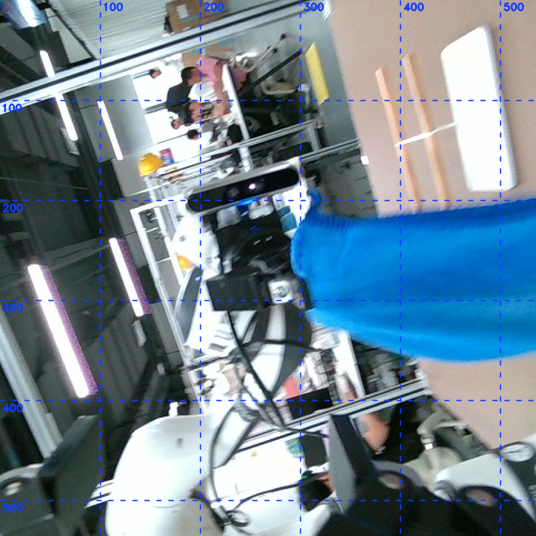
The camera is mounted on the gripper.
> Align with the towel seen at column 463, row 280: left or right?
Right.
